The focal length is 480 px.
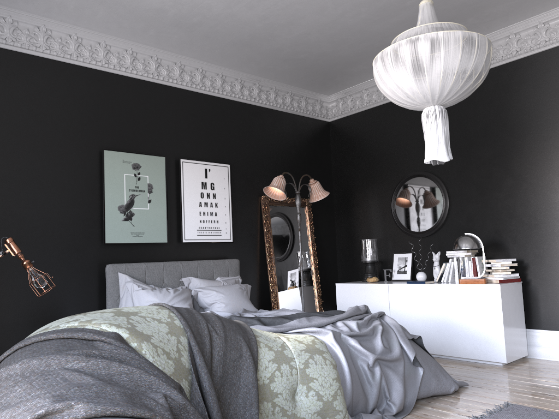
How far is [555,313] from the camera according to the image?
5.43 metres

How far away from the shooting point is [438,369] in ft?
14.1

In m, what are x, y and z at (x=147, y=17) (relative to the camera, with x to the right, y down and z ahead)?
(-1.41, -2.16, 5.17)

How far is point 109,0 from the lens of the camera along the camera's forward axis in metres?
4.82

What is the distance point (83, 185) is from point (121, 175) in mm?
435

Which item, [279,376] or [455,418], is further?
[455,418]

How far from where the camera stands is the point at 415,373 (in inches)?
161

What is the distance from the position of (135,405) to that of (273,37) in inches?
219

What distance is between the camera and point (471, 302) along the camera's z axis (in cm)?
548

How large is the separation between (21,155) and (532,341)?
5958 mm

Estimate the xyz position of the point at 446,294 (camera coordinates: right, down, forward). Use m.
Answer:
(1.98, 0.89, 5.72)

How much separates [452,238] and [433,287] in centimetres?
89

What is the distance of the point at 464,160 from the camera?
6.28m

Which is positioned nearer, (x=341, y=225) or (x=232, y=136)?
(x=232, y=136)

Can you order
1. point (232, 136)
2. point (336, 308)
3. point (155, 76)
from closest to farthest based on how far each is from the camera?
point (155, 76), point (232, 136), point (336, 308)

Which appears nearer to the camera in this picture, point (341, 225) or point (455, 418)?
point (455, 418)

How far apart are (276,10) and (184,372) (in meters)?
4.72

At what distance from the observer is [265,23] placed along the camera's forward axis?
5.43 meters

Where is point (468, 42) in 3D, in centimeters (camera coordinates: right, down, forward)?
(115, -108, 295)

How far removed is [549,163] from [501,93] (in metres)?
1.06

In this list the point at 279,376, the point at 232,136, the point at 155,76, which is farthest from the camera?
the point at 232,136

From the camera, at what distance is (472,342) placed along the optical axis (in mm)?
5469

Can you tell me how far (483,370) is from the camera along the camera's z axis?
201 inches
